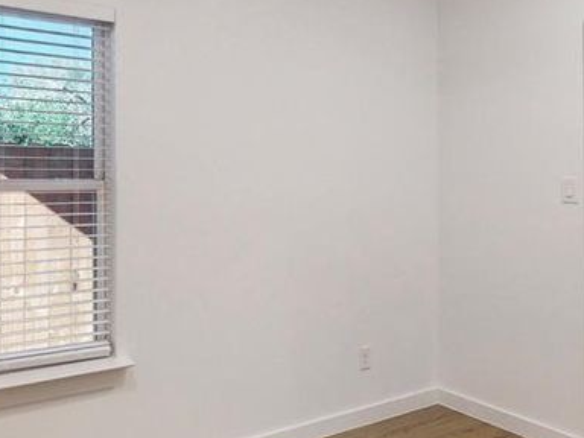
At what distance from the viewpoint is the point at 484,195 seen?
3.66 m

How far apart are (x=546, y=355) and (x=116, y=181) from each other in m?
2.25

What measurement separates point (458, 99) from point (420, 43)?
1.34ft

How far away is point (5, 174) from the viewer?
271cm

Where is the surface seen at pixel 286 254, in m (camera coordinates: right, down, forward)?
(-0.02, 0.17, 3.41)

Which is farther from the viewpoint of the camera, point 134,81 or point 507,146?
point 507,146

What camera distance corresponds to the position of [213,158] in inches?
124

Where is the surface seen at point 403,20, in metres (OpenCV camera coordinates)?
(0.65, -1.15, 3.78)

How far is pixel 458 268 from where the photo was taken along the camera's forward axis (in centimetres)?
387

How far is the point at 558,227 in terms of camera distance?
128 inches

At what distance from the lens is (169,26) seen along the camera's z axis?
9.84ft

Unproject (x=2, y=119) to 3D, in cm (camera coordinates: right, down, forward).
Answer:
(-111, -39, 269)

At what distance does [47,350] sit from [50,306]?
18 cm

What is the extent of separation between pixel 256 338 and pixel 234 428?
1.39 ft

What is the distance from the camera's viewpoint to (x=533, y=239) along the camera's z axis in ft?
11.1

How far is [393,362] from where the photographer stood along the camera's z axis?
12.6ft

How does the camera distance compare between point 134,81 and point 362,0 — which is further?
point 362,0

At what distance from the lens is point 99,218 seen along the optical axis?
2.92 m

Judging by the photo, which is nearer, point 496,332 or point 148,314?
point 148,314

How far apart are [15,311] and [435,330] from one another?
2342 mm

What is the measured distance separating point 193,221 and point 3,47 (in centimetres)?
105
